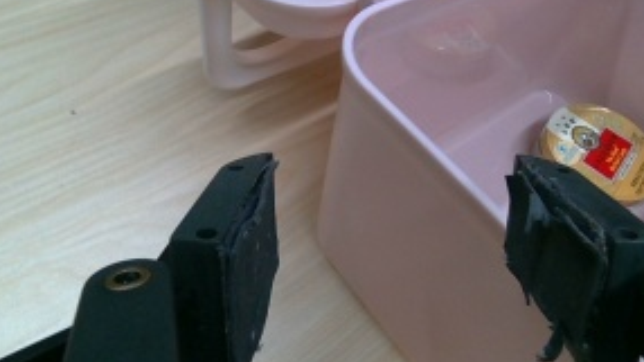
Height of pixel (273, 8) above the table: 11.6 centimeters
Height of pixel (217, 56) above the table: 4.4 centimeters
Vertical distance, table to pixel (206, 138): 0.0 centimeters
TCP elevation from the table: 13.0 centimeters
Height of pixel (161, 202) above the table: 0.0 centimeters
